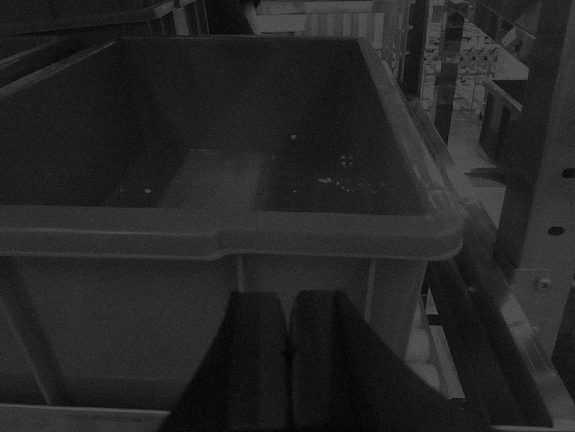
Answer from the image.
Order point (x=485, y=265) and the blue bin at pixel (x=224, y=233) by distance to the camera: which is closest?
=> blue bin at pixel (x=224, y=233)
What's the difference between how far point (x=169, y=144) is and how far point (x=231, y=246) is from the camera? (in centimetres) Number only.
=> 47.5
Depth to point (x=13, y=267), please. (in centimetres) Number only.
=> 23.9
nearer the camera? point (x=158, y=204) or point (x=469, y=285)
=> point (x=469, y=285)
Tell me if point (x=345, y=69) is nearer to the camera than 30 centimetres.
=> no
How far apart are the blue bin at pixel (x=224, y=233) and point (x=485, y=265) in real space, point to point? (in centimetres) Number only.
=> 29.3
